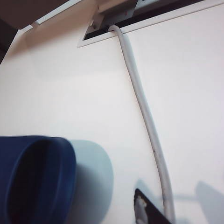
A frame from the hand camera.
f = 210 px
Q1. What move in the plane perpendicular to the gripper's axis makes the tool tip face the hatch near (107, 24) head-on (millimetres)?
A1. The offset is 48 millimetres right and 15 millimetres up.

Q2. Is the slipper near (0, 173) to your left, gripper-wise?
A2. Yes.

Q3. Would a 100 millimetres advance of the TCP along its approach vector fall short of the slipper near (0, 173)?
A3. No.

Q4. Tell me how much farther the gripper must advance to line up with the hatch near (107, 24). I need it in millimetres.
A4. Something like 349 millimetres.

